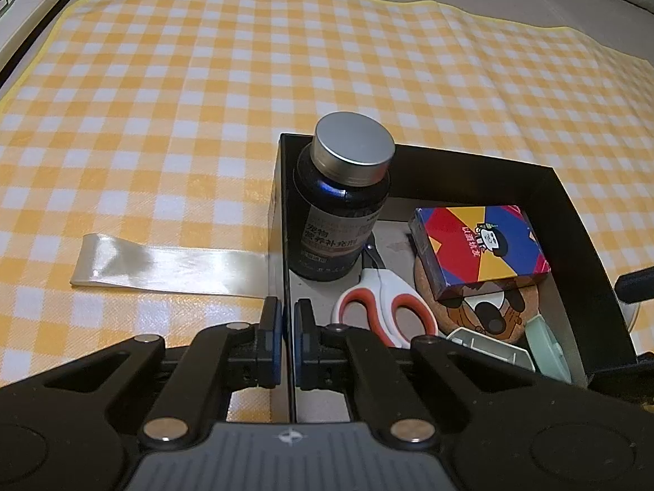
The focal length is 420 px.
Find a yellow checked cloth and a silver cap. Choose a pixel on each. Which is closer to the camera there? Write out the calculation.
Yellow checked cloth: pixel (145, 121), depth ≈ 32.3 cm
Silver cap: pixel (353, 148), depth ≈ 19.7 cm
Compare the depths: 19.7 < 32.3
Closer to the camera: silver cap
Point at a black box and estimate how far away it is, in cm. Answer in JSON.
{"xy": [577, 303], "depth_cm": 22.1}
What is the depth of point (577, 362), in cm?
21.0
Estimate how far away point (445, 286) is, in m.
0.236
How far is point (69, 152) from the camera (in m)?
0.291
